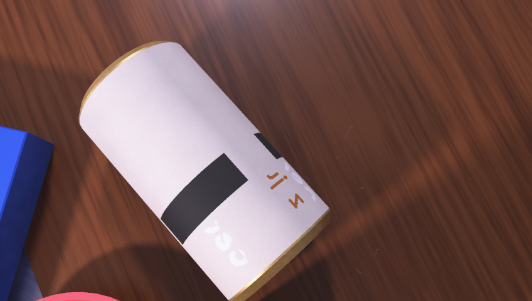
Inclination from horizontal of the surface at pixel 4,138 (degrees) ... 0
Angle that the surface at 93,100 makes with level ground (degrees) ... 33
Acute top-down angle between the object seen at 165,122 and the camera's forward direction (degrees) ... 42
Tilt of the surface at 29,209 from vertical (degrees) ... 0
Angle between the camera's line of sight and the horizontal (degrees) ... 80
